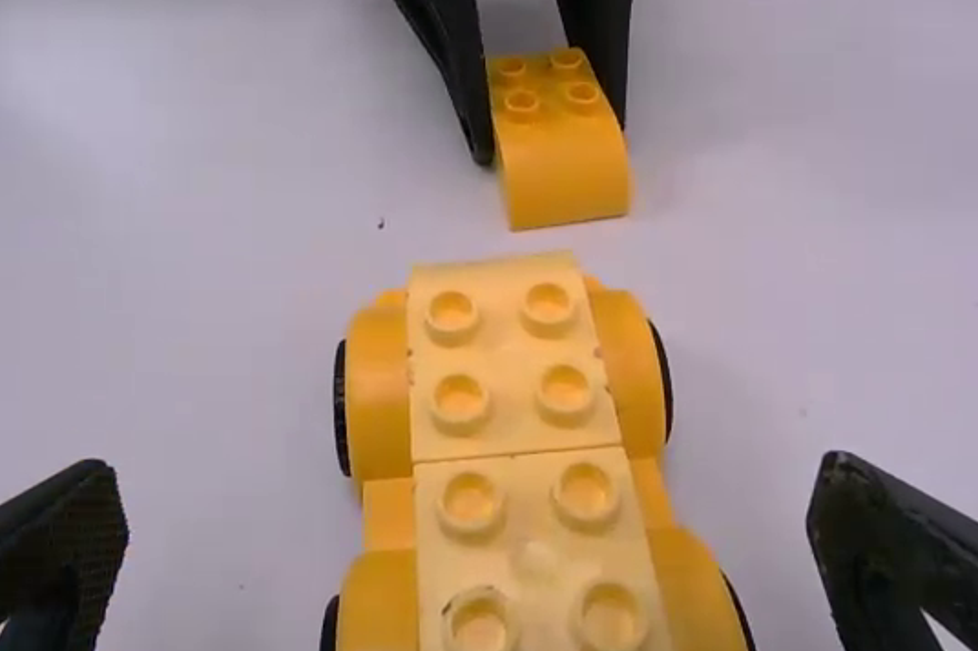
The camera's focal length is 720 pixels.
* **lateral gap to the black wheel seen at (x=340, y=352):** 23 millimeters left
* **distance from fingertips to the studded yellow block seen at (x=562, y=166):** 105 millimeters
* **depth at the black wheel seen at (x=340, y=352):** 132 millimeters
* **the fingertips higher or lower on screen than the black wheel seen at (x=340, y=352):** lower
